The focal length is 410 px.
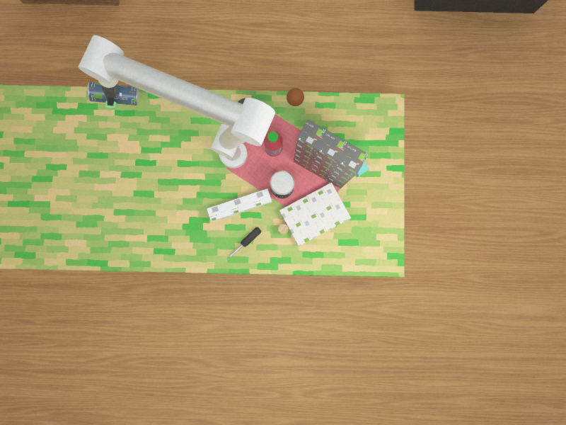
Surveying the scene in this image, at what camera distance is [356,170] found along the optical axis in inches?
40.76

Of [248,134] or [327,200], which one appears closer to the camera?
[248,134]

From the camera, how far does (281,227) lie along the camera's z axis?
1.29 meters

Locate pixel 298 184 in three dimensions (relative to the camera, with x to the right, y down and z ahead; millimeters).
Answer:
(50, -91, 1340)

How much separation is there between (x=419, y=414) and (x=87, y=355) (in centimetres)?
162.9

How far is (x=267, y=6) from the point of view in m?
2.13

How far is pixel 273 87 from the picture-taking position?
2.10m

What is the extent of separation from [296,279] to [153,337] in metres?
0.75

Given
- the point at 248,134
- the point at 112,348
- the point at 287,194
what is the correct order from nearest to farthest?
the point at 248,134 < the point at 287,194 < the point at 112,348

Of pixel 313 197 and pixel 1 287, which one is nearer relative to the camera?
pixel 313 197

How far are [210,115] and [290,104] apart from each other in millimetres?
542

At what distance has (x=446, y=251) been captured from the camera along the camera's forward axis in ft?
6.69

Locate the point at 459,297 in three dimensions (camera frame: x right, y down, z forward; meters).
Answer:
(0.869, 0.416, 2.023)

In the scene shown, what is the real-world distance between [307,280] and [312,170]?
0.86m

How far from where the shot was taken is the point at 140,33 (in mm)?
2116

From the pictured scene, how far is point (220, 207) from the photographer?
50.91 inches

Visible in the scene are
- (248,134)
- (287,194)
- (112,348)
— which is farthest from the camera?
(112,348)

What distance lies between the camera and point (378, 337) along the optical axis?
6.584 feet

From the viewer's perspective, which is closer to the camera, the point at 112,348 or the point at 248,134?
the point at 248,134

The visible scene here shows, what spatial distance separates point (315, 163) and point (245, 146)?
0.903 feet

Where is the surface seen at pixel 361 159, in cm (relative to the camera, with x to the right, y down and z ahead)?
(19.9, -13.3, 103.7)

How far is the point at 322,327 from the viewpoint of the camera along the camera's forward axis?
2009mm

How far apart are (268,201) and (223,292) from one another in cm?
87.6
